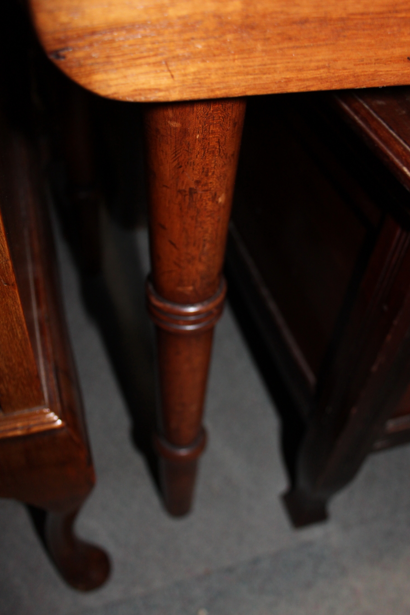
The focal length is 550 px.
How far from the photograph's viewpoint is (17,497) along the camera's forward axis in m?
0.56

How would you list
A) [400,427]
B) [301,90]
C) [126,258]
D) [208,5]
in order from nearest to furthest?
[208,5]
[301,90]
[400,427]
[126,258]

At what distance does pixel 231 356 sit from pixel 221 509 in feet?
1.05

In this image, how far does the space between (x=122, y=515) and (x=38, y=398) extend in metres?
0.51

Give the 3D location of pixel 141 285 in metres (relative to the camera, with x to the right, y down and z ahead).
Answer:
(-0.15, -0.05, 1.26)

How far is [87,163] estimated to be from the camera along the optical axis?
1.04 meters

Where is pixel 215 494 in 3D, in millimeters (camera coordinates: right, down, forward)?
(18, 324, 953)

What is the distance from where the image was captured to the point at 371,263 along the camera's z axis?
54 cm

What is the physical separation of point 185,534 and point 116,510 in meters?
0.12

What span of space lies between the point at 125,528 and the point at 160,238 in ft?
2.08

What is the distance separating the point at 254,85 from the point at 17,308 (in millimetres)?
231

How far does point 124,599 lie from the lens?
833 mm

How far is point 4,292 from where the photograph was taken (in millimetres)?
390

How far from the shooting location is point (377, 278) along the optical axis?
1.76ft

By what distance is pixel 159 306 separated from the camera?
50 cm

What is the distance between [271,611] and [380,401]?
0.41 metres

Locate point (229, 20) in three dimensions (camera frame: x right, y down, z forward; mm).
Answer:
(13, -153, 289)

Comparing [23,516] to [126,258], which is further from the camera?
[126,258]

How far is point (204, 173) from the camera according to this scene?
383 mm

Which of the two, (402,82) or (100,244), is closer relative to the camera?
(402,82)

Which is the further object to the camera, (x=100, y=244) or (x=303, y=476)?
(x=100, y=244)

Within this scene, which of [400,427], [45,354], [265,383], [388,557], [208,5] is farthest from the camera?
[265,383]

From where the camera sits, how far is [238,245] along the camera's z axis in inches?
37.5
